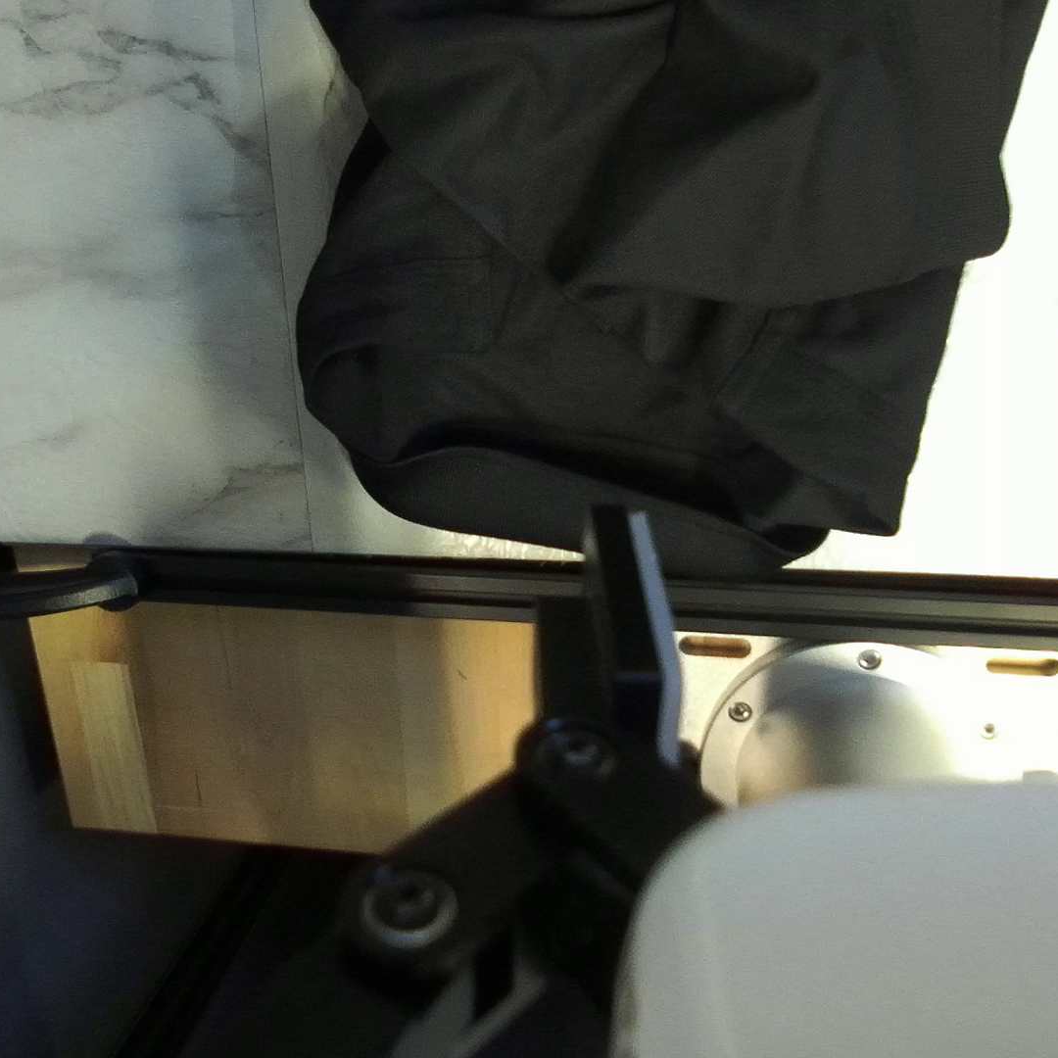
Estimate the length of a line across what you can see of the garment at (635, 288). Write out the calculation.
Physical size ≈ 21.5 cm
Edge pixels: (306, 288), (956, 288)
Apparent size = 956 - 306 = 650 px
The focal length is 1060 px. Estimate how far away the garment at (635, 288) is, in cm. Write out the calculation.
Distance = focal length * physical size / apparent size = 1060 * 21.5 / 650 = 35.1 cm
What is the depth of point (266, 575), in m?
0.453
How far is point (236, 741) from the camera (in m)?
0.511
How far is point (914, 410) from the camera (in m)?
0.361
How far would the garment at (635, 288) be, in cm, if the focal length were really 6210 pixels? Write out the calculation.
Distance = focal length * physical size / apparent size = 6210 * 21.5 / 650 = 205.4 cm
